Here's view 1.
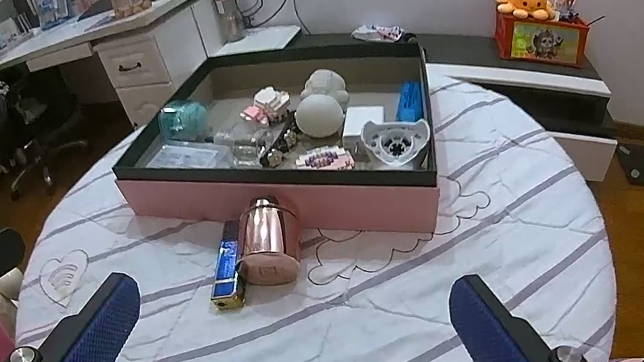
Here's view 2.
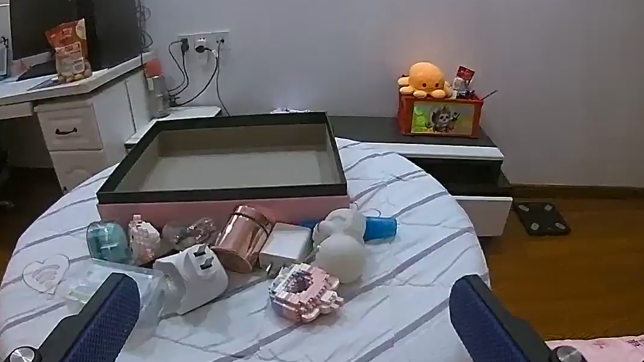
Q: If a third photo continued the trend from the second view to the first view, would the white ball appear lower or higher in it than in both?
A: Higher
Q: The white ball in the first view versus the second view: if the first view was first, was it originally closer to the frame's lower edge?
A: No
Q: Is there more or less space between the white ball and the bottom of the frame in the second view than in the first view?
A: Less
